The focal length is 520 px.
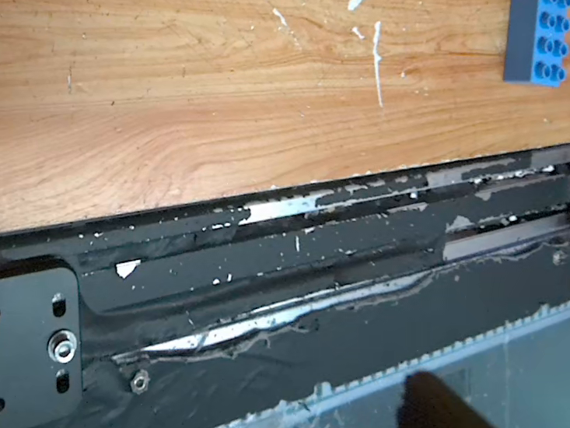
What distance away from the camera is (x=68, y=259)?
0.799ft

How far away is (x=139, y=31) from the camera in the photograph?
0.782ft

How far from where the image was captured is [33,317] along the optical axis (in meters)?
0.230

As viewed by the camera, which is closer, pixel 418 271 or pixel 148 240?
pixel 148 240

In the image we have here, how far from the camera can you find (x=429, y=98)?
1.213 feet

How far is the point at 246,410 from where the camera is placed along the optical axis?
32.4 centimetres

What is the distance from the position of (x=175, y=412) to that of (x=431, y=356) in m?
0.191

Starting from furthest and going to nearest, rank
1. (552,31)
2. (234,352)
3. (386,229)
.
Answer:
(552,31)
(386,229)
(234,352)

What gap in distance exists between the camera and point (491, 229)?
17.30 inches

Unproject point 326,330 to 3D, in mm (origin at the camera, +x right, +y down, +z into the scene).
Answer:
(20, 62, 350)

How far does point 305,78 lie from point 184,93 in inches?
3.07

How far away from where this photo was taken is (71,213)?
236mm

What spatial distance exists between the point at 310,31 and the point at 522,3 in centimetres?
17.7

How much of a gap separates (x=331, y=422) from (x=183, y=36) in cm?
23.9

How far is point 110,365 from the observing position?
266mm

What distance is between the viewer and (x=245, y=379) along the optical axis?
1.047 feet

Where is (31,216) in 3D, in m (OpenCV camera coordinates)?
(-0.115, 0.003, 0.225)

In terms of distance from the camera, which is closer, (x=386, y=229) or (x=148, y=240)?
(x=148, y=240)

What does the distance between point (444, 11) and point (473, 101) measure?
2.49 inches

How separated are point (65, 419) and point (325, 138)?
197 millimetres

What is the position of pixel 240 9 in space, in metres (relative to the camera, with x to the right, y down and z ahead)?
(-0.022, -0.102, 0.271)

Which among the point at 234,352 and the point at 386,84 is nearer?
the point at 234,352

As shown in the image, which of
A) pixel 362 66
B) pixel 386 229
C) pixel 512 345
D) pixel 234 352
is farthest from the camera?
pixel 512 345
